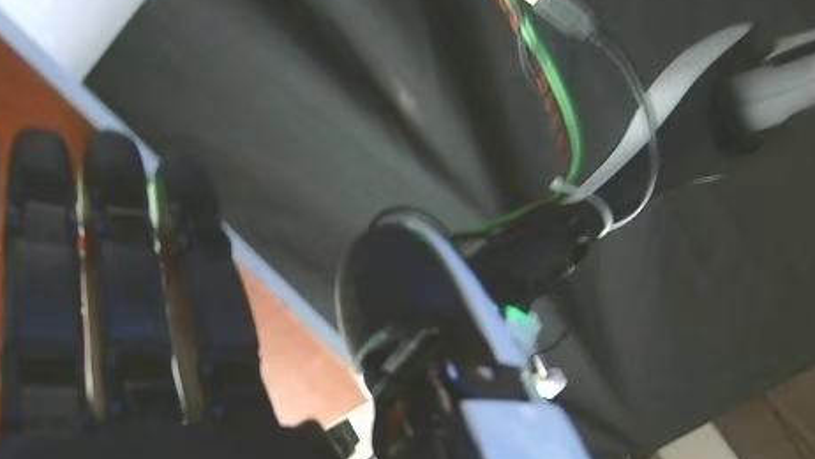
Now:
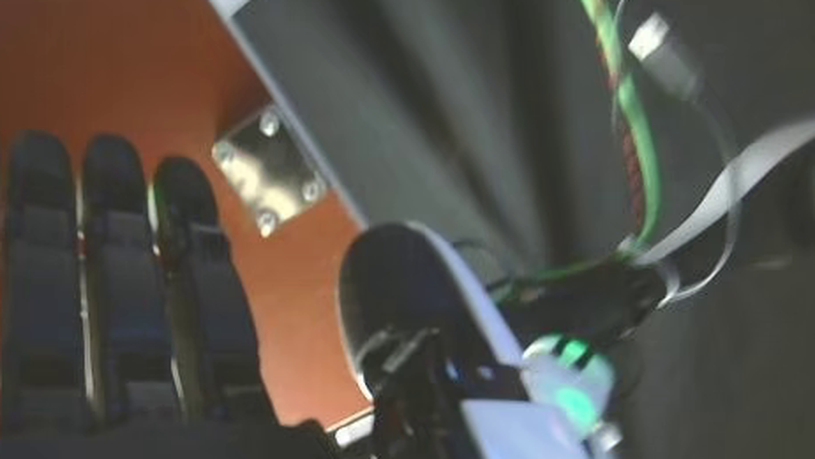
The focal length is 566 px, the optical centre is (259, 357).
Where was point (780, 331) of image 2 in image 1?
[736, 233]
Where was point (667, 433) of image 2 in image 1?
[642, 350]
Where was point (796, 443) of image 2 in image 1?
[768, 340]
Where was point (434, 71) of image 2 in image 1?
[353, 33]
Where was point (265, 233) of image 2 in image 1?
hidden
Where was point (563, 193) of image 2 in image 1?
[501, 134]
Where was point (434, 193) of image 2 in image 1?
[375, 155]
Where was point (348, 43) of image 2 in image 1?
[262, 19]
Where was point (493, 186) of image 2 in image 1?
[431, 138]
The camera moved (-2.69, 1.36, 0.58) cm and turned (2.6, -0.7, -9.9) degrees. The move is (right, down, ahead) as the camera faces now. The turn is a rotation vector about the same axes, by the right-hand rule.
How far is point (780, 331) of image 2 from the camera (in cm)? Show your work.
In image 1: (736, 233)
Lens distortion: too large to triangulate
Depth by eye: about 67.0 cm
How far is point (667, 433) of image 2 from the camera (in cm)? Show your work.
In image 1: (642, 350)
Lens distortion: too large to triangulate
Depth by eye: about 77.3 cm
